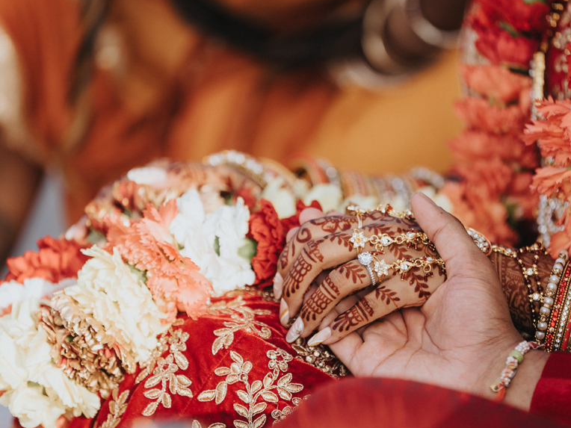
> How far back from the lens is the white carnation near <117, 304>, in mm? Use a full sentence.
From the viewpoint of this photo, the white carnation near <117, 304> is 394 mm away.
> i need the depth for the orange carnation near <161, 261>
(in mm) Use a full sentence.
The estimated depth of the orange carnation near <161, 261> from the camera is 407 mm.
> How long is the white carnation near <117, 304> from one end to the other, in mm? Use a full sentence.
A ruler laid along the white carnation near <117, 304> would read about 68 mm.
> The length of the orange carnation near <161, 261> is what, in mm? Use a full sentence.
The estimated length of the orange carnation near <161, 261> is 75 mm.
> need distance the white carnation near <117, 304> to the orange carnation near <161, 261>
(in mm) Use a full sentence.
The straight-line distance between the white carnation near <117, 304> and the orange carnation near <161, 261> is 34 mm.
